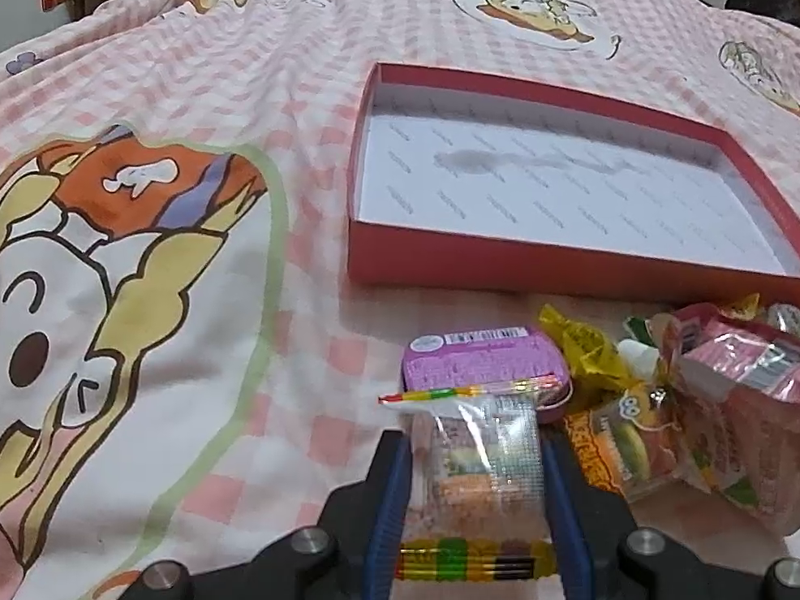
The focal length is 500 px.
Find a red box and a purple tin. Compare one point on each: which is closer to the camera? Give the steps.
Red box: pixel (574, 268), depth ≈ 21.1 cm
Purple tin: pixel (480, 357), depth ≈ 17.8 cm
Depths: 17.8 < 21.1
Answer: purple tin
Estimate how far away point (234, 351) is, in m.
0.172
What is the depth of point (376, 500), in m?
0.086
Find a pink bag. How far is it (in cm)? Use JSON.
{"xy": [752, 414], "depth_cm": 12.9}
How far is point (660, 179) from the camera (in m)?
0.324
